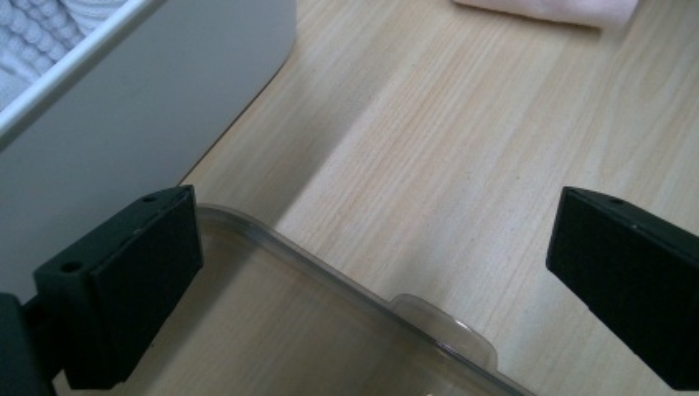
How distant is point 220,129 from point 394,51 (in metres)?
0.09

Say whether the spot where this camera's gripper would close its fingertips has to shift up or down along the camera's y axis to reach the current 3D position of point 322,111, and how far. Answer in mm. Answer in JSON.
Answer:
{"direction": "up", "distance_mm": 41}

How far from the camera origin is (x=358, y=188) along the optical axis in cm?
15.1

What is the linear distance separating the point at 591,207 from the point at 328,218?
0.09 m

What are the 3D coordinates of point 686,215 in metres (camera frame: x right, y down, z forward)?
(0.144, 0.007, 0.151)

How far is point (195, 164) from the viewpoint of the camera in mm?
153

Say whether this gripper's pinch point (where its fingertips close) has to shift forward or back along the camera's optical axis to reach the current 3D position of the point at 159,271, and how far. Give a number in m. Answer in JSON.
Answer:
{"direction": "back", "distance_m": 0.040}

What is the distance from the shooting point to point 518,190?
0.15m

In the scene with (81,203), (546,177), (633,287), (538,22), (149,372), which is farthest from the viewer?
(538,22)

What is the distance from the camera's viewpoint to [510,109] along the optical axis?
6.48 inches

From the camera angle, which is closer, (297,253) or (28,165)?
(28,165)

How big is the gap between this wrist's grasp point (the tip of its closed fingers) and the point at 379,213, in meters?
0.04

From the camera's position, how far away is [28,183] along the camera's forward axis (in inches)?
3.32

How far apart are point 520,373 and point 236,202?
5.03 inches

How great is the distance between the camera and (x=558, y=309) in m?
0.14

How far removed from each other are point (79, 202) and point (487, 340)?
0.14 metres

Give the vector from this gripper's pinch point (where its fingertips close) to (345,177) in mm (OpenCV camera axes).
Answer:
(-11, -11, 41)

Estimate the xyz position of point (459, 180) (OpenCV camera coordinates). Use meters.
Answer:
(0.047, -0.007, 0.153)

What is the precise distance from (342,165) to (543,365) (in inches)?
4.30

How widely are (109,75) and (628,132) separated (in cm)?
20.1

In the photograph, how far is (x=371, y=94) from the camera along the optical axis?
0.17m

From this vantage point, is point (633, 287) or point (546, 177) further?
point (546, 177)

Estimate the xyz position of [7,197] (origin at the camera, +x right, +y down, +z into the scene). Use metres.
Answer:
(-0.078, 0.000, 0.082)

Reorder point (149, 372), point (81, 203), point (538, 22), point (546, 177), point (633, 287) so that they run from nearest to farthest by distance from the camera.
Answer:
point (633, 287), point (81, 203), point (149, 372), point (546, 177), point (538, 22)

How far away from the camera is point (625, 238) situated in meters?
0.07

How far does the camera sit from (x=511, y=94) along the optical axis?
0.17 meters
